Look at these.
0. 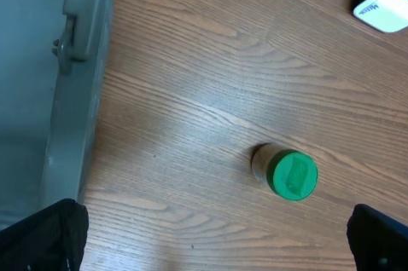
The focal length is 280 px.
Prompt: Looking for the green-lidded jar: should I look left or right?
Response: Right.

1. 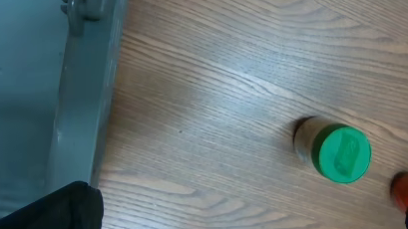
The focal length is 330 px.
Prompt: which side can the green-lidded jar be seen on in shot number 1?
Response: Right.

